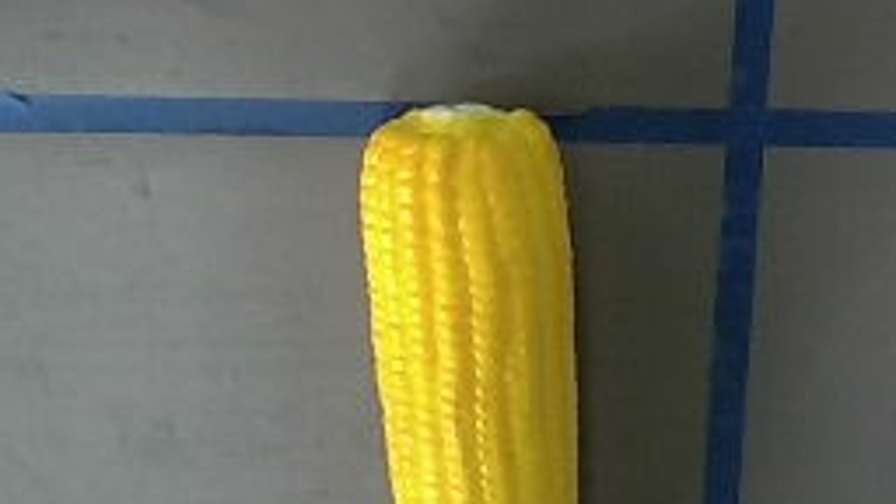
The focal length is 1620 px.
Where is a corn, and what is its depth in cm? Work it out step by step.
Position in the image: (470, 267)
Endpoints: (386, 456), (571, 439)
Size in the image = √((571 - 386)² + (456 - 439)²) = 186 px
Actual size ≈ 4.6 cm
Distance = focal length × actual size / size in the image = 1620 × 4.6 / 186 = 40.1 cm
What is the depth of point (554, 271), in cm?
39.3
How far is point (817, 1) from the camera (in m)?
0.416
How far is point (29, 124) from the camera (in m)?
0.424
